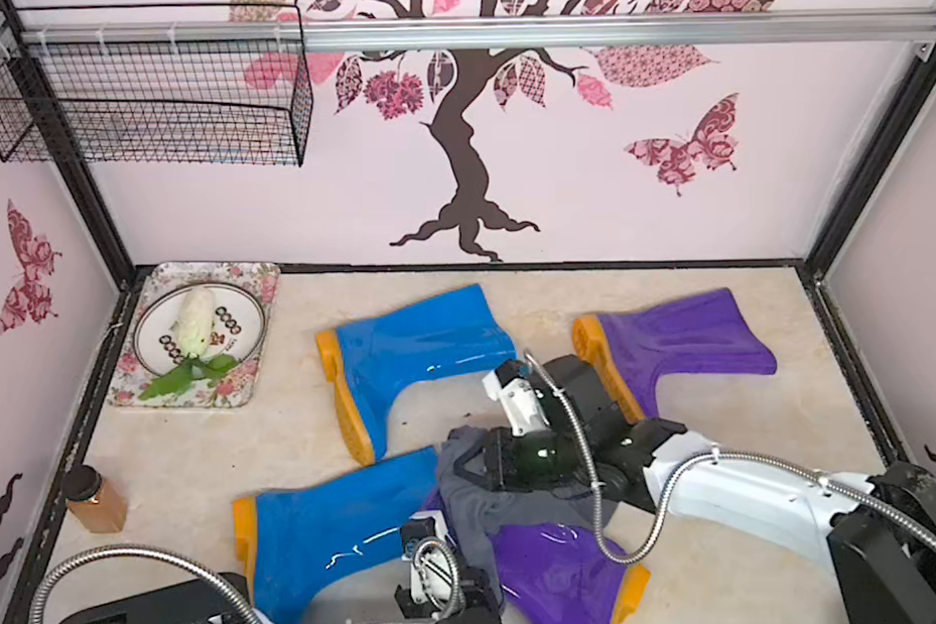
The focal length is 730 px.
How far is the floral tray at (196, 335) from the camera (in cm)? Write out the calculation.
Edges: (125, 335), (267, 335)
True size ≈ 21.5 cm
Size in pixels = 267 - 125 = 142 px
Distance from the camera = focal length * true size / size in pixels = 730 * 21.5 / 142 = 110.5 cm
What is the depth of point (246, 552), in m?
0.860
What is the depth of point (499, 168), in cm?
115.2
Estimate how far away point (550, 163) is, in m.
1.149
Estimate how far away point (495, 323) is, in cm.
114.7
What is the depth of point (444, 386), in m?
1.055
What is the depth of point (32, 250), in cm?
100.0
